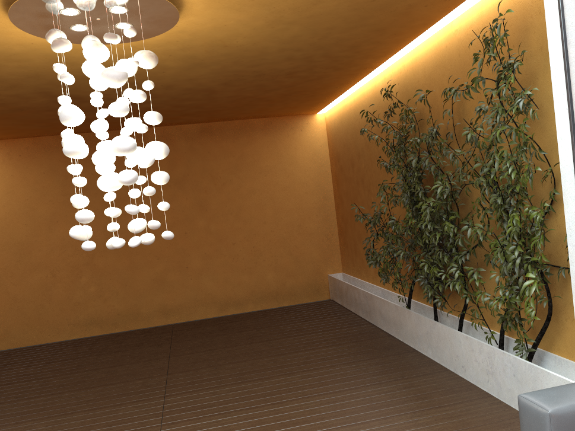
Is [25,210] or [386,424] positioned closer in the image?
[386,424]

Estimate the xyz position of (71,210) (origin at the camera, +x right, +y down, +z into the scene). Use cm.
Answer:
(-317, -8, 777)

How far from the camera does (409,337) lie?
5470 millimetres

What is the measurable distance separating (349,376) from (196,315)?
153 inches

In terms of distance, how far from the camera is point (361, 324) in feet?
21.6

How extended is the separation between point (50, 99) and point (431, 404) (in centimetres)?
470

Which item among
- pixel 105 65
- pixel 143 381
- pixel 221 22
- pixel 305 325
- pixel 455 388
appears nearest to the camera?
pixel 221 22

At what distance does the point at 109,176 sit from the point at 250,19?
1574 mm

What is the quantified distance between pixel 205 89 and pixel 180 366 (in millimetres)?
3059

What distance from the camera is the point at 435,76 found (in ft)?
15.7

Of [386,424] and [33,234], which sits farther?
[33,234]

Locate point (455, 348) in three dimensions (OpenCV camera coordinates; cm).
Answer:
(144, 114, 449)

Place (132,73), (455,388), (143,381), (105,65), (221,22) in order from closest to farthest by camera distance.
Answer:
(132,73), (221,22), (455,388), (105,65), (143,381)

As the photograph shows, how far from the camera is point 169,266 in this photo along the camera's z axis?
26.3ft

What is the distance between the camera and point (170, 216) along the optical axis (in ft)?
26.3

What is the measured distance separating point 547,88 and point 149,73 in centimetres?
341

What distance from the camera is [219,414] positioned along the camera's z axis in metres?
4.24

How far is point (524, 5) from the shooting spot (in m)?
3.50

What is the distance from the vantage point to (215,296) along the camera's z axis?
26.8 feet

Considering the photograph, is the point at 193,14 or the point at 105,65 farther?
the point at 105,65

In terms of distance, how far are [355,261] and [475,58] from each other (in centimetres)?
463

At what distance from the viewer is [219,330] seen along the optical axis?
7.18 meters

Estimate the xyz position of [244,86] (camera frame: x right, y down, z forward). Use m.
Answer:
(-0.49, -1.45, 5.93)
